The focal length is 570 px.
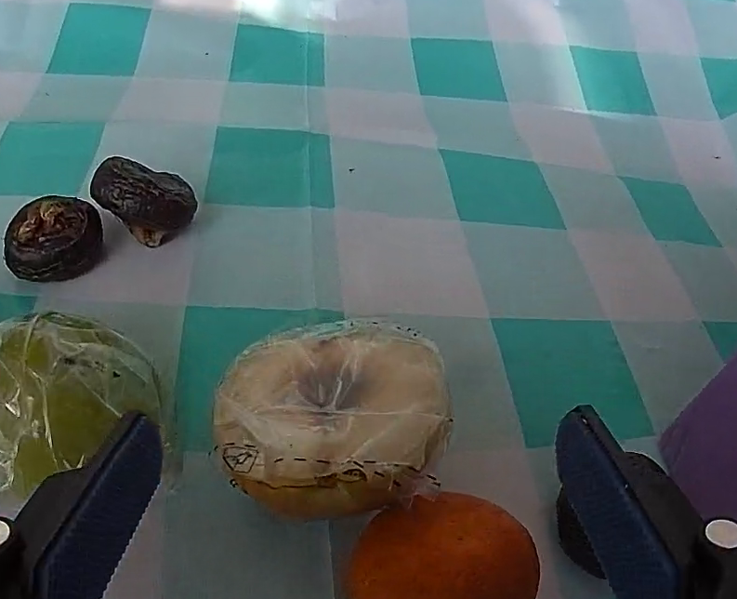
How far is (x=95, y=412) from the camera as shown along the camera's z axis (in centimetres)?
13.1

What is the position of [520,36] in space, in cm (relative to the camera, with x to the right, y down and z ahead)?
(10.6, -18.0, 35.8)

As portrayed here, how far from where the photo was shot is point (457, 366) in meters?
0.200

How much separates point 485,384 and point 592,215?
5.26 inches

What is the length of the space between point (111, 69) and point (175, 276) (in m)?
0.174

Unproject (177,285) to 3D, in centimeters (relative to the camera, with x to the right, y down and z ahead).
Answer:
(-7.0, -0.5, 20.2)

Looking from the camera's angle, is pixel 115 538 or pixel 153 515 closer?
pixel 115 538

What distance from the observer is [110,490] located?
0.086 metres

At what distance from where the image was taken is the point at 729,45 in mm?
355

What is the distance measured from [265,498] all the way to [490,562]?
2.10 inches

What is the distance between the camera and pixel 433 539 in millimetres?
120

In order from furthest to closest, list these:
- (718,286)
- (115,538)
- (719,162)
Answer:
1. (719,162)
2. (718,286)
3. (115,538)

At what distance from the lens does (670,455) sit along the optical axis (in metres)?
0.182

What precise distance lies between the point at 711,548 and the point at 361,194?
0.699ft

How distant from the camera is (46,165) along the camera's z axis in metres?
0.233

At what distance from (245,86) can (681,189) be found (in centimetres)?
27.3

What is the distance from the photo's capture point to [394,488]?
12.4 centimetres

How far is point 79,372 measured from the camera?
13.2 centimetres

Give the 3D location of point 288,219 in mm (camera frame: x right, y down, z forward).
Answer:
(-33, -33, 236)

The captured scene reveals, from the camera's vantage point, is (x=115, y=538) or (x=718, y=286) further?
(x=718, y=286)

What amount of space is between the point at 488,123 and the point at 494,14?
10.7 centimetres

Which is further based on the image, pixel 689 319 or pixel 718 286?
pixel 718 286

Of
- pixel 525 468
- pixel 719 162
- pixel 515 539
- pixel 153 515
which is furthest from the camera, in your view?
pixel 719 162
